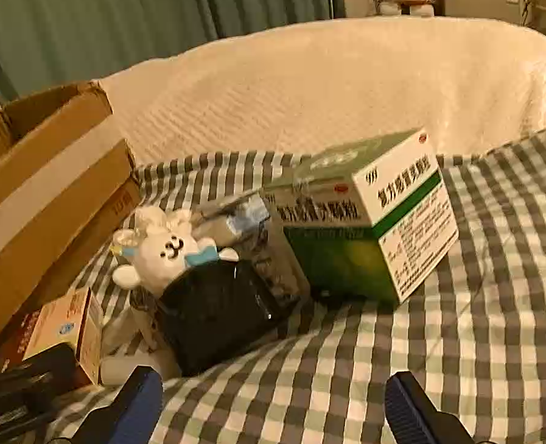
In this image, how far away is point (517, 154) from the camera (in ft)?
0.889

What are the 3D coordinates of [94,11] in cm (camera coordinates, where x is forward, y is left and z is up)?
(129.9, 75.6, 93.6)

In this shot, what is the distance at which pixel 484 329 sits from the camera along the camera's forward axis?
174mm

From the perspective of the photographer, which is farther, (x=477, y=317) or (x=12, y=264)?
(x=12, y=264)

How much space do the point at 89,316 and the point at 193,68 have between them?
16.89 inches

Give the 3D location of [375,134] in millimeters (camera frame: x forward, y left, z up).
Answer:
(378, -106, 94)

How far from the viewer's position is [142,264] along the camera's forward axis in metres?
0.216

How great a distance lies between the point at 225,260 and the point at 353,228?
7.8 centimetres

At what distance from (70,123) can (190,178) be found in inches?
5.40

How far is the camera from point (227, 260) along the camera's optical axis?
0.725 ft

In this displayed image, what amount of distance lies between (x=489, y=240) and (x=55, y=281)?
1.149ft

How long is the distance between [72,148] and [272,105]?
9.06 inches

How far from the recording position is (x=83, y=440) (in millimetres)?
68

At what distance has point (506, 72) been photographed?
0.401 meters

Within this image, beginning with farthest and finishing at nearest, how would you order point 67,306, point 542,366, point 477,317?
point 67,306
point 477,317
point 542,366

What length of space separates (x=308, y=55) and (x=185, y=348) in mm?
415

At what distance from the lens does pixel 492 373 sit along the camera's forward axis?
15.7 cm

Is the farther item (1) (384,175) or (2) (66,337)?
(2) (66,337)

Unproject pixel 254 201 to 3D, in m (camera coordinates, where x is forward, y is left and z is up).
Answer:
(0.272, 0.013, 0.015)

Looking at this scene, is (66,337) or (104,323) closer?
(66,337)

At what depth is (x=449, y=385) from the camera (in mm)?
158

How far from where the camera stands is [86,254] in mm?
332

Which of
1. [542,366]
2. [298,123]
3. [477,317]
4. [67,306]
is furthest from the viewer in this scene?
[298,123]
